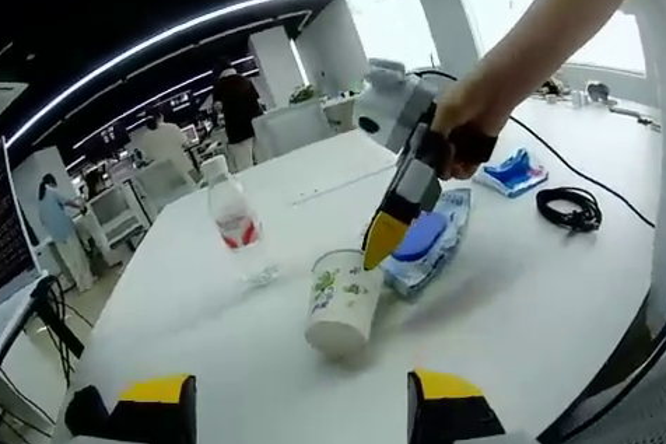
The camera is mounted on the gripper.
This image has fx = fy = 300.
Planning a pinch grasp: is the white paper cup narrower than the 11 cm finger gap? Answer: yes
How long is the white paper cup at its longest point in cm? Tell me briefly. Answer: 9.7 cm end to end.
